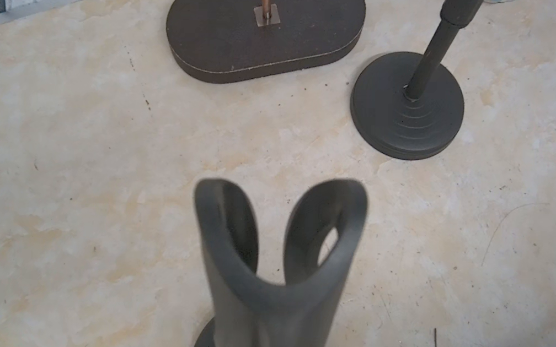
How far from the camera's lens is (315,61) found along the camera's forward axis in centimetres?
41.2

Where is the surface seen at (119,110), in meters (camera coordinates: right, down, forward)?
(-0.168, -0.060, 0.393)

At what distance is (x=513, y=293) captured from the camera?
335 millimetres

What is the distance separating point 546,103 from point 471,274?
20.1 centimetres

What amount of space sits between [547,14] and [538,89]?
100 mm

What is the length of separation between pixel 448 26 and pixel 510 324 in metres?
0.242

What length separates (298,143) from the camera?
0.385 m

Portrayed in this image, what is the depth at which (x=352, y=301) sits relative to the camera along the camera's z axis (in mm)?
327

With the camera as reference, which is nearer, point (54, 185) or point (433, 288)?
point (433, 288)

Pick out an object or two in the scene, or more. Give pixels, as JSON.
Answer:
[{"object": "clip", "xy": [276, 326]}]

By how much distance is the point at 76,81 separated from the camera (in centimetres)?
40.6

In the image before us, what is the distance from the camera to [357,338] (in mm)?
315

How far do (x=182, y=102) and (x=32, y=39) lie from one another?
19.3cm

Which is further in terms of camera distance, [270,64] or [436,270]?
[270,64]

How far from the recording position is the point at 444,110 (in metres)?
0.387

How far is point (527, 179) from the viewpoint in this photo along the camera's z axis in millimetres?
378

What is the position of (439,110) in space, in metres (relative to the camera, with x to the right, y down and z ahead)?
(0.162, -0.056, 0.386)

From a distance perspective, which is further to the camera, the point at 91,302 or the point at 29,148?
the point at 29,148
